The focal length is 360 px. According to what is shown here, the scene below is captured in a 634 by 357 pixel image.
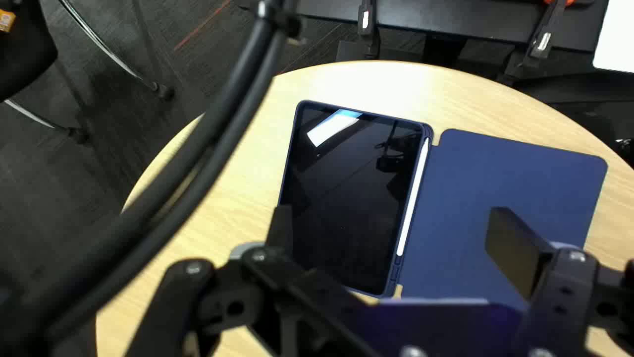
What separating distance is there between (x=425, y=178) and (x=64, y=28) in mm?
1660

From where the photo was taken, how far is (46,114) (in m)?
1.531

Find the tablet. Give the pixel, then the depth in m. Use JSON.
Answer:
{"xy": [346, 199], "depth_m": 0.517}

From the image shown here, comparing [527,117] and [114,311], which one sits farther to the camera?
[114,311]

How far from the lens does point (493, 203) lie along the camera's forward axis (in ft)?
1.565

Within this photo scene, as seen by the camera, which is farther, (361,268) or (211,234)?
(211,234)

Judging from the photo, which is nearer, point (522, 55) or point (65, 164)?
point (522, 55)

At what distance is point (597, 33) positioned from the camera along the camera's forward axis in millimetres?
409

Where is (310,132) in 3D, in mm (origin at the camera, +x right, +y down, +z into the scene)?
(-13, -68, 521)

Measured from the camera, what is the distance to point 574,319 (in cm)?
8.2

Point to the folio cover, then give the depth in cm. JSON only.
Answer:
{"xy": [519, 173], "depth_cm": 46.7}

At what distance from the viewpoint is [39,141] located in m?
1.551

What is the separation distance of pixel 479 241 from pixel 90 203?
5.130ft

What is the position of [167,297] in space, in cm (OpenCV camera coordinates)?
(-4.0, 3.1, 9.4)

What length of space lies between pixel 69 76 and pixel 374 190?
1.547 m

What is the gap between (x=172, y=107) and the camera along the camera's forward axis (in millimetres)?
1402

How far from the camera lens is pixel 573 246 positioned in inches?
18.09

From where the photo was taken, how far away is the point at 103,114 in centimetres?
147.2

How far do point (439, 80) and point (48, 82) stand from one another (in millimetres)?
1676
